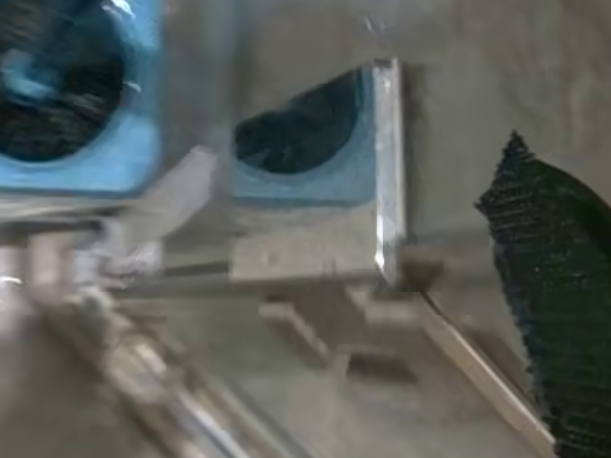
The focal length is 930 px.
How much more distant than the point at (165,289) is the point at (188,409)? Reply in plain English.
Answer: It's 11.4 cm deeper.
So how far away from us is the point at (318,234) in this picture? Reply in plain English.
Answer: That's 26.7 cm.
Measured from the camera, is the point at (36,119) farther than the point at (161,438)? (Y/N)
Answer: N
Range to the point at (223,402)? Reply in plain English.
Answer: It's 51.4 cm away.
